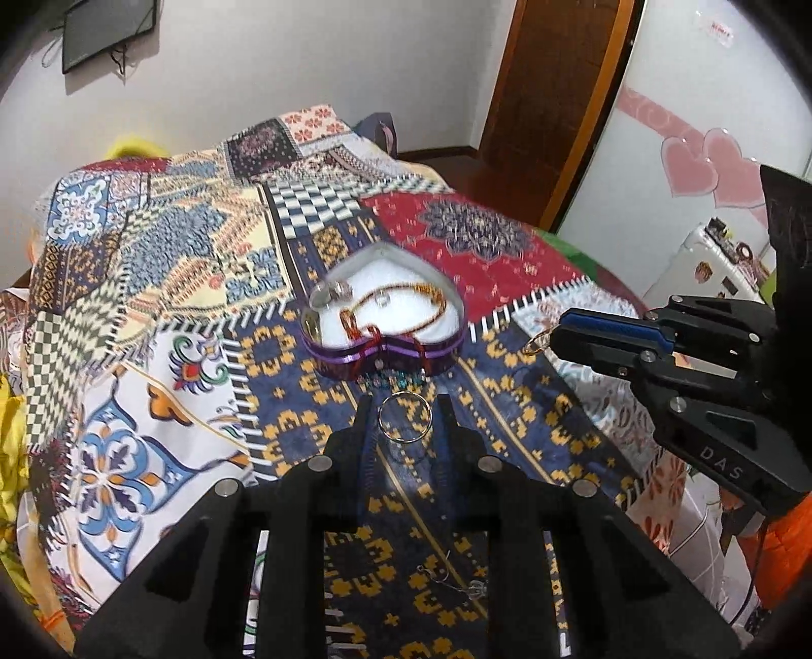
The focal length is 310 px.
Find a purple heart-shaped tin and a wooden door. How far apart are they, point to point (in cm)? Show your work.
Purple heart-shaped tin: at (386, 355), depth ≈ 18.0 cm
Wooden door: at (553, 102), depth ≈ 126.8 cm
Offset in the image plane ≈ 152.9 cm
Depth offset = 126.8 − 18.0 = 108.8 cm
Total distance = √(offset in the image plane² + depth offset²) = √(152.9² + 108.8²) = 187.7 cm
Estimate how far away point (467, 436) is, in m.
0.095
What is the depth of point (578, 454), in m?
0.156
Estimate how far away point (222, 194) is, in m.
0.291
